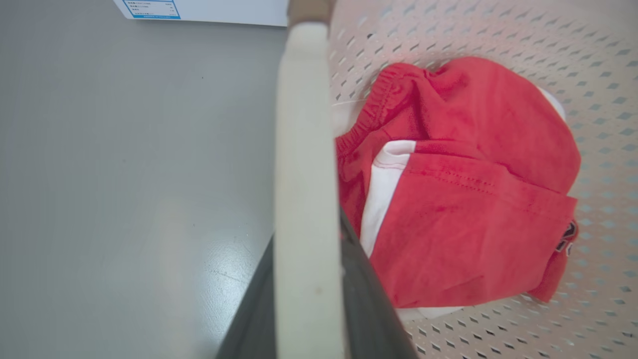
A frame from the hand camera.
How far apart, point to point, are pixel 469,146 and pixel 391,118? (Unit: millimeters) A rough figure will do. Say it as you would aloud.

forty-nine millimetres

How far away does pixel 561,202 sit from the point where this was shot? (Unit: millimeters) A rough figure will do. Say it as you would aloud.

one hundred fifty-three millimetres

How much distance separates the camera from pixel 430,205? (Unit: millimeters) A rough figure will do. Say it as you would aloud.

one hundred forty-five millimetres

